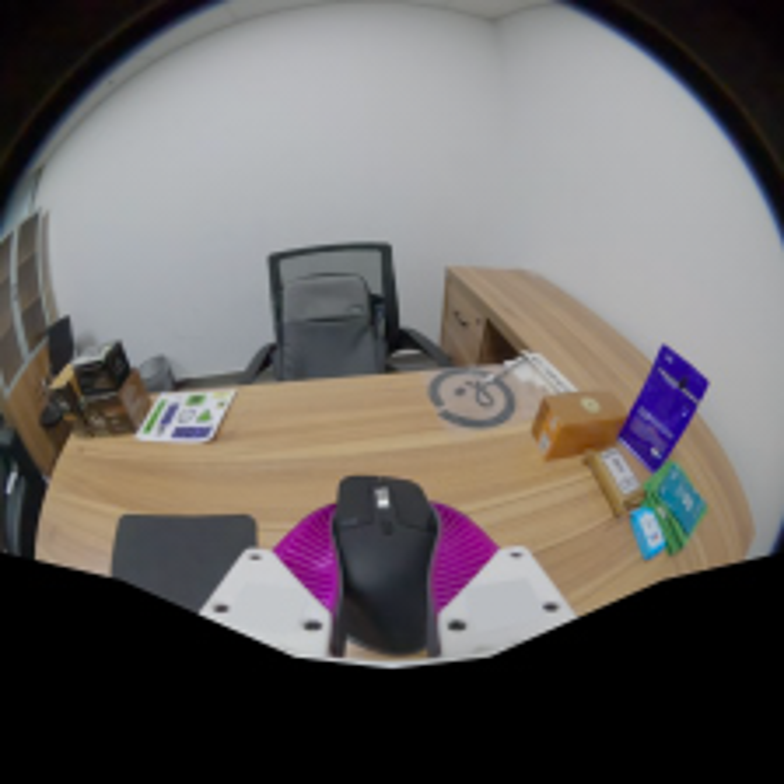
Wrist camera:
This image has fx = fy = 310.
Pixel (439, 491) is 0.0 cm above the tabletop.
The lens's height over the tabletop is 34.1 cm.
